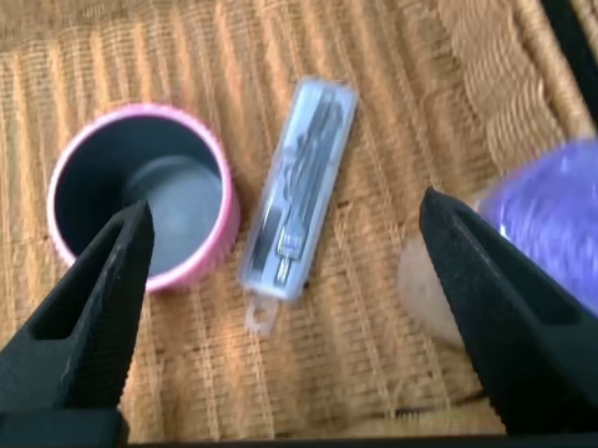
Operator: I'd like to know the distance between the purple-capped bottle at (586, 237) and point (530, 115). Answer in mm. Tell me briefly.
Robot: Estimated: 106 millimeters.
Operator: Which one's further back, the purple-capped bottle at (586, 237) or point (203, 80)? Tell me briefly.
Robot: Probably point (203, 80).
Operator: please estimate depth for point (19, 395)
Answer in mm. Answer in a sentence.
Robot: It's 65 millimeters away.
